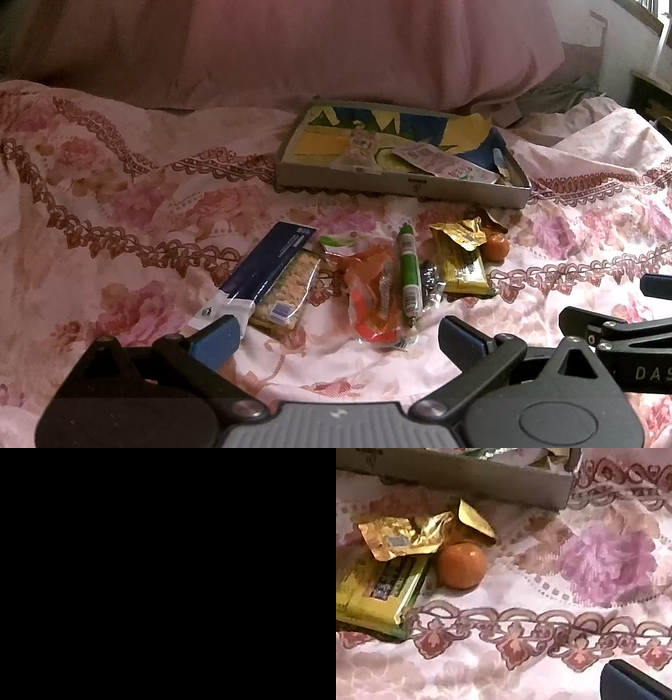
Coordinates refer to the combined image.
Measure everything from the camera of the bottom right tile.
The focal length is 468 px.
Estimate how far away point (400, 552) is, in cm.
30.8
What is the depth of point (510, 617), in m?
0.300
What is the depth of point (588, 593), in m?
0.320
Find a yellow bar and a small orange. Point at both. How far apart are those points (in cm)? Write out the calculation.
Yellow bar: at (381, 589), depth ≈ 30.5 cm
Small orange: at (462, 564), depth ≈ 31.8 cm
Difference across the image ≈ 5.6 cm
Depth difference = 31.8 − 30.5 = 1.3 cm
Total distance = √(difference across the image² + depth difference²) = √(5.6² + 1.3²) = 5.7 cm
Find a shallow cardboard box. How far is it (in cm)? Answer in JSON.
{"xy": [395, 468], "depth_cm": 38.3}
